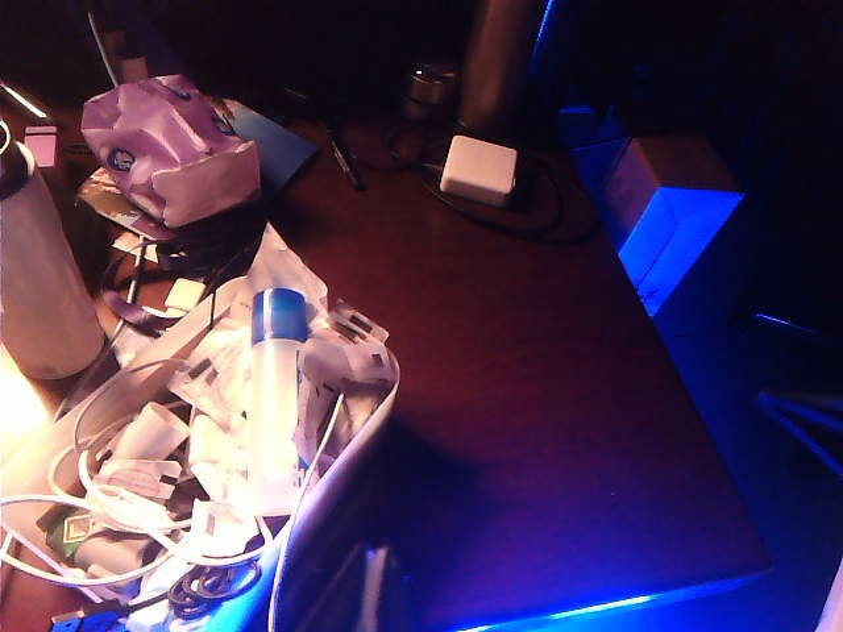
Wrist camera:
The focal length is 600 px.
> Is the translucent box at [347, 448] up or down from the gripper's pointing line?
down
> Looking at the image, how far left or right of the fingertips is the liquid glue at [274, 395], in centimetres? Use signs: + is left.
9.8
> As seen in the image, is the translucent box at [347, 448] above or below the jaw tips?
above
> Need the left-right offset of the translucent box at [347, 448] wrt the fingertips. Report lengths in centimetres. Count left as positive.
4.7
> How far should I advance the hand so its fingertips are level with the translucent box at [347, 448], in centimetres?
22.5
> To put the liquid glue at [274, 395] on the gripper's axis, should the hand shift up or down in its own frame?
down
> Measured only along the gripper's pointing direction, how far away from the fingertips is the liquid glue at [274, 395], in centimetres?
25.7
